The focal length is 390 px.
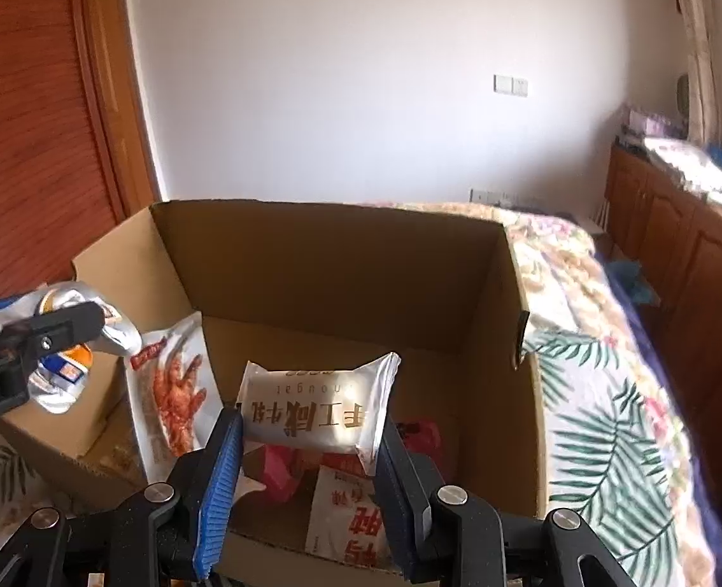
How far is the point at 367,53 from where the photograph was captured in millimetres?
1602

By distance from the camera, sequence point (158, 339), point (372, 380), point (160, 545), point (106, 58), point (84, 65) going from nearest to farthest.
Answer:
1. point (160, 545)
2. point (372, 380)
3. point (158, 339)
4. point (84, 65)
5. point (106, 58)

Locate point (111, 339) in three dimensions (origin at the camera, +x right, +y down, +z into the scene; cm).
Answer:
(-12.6, 2.2, 16.9)

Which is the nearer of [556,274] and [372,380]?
[372,380]

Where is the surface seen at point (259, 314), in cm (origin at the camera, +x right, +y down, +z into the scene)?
(-9.3, 1.9, 35.2)

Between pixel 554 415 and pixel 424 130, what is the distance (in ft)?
5.796

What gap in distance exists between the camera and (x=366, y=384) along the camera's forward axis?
0.104 m

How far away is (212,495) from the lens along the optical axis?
73mm

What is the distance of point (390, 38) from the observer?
1549mm

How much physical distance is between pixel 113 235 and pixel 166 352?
0.113m

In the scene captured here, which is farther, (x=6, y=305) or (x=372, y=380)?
(x=6, y=305)

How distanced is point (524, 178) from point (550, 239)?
904 millimetres

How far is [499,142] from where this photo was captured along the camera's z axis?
1.759 metres

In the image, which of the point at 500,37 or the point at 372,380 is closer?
the point at 372,380

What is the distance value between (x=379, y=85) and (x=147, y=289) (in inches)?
67.85

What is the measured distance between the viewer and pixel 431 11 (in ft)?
4.745

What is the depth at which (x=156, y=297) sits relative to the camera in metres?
0.321

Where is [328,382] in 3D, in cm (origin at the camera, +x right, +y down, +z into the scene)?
(-0.8, 2.4, 10.3)

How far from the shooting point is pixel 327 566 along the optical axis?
0.088 meters

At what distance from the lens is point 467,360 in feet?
0.955

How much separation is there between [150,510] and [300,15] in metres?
2.011

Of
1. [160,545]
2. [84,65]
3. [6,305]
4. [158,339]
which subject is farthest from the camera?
[84,65]

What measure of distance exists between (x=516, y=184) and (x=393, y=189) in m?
0.648
